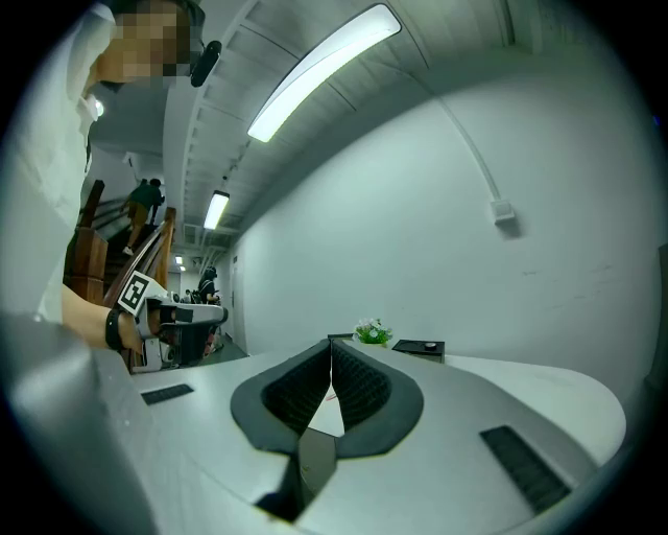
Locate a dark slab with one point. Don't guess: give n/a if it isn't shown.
(420,346)
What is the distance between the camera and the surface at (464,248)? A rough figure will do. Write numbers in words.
fifty-seven centimetres
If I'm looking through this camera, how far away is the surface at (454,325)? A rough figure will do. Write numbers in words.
fifty-seven centimetres
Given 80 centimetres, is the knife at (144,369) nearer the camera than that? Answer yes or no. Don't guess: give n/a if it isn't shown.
n/a
